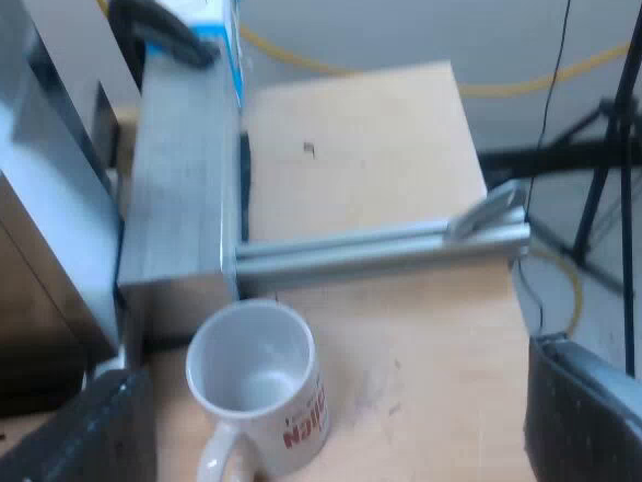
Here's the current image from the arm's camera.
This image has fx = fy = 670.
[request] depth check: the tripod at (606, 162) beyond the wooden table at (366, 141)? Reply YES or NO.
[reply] YES
